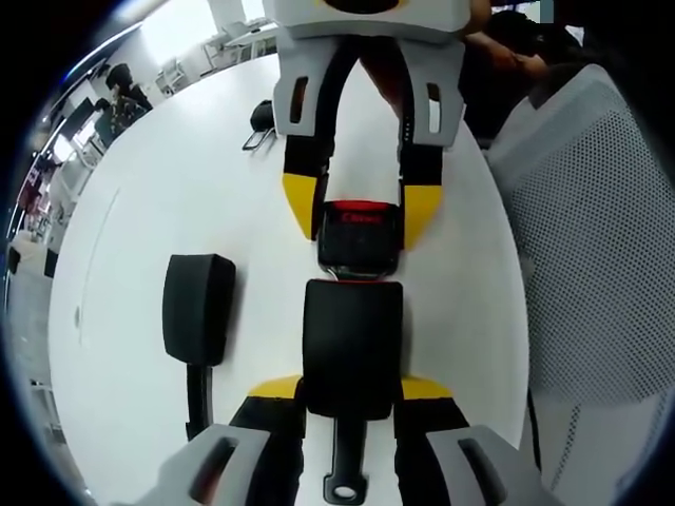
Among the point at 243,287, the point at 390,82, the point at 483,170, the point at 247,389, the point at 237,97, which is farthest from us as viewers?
the point at 237,97

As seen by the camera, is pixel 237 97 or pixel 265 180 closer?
pixel 265 180

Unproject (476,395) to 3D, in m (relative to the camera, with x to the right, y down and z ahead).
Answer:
(0.084, 0.082, 0.112)

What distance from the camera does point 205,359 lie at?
11.1 cm

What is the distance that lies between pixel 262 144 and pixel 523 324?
282 mm

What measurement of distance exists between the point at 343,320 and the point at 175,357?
0.122m

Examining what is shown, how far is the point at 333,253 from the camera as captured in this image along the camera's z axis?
0.129 m

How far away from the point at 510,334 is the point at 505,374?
0.094 ft

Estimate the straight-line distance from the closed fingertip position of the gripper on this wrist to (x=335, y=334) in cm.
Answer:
3.1

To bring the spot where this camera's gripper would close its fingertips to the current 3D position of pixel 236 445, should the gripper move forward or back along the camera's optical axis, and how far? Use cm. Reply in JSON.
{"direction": "back", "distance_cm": 7.0}

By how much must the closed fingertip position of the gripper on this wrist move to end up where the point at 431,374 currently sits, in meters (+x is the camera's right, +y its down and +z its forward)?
(0.048, 0.006, 0.004)

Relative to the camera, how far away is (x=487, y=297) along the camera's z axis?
0.132 m

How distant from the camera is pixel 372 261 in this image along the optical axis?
0.416 feet

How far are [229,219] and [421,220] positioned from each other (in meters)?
0.147

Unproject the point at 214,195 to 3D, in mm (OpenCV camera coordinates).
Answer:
(-125, -69, 174)

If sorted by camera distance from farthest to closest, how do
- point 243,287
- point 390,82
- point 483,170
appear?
1. point 483,170
2. point 243,287
3. point 390,82

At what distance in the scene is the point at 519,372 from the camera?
11.2 centimetres

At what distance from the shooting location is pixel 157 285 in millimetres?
150

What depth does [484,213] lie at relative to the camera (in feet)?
0.498

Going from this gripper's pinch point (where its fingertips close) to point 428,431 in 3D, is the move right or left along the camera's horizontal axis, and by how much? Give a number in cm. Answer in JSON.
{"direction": "right", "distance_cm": 2.2}

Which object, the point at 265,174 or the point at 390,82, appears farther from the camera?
the point at 265,174

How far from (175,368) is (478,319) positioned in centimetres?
22.9

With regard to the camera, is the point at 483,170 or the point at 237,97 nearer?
the point at 483,170

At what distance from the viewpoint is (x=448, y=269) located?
0.459 ft

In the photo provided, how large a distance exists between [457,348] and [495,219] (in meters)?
0.106

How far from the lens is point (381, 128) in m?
0.188

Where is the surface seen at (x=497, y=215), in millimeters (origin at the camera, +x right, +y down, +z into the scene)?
(123, -44, 151)
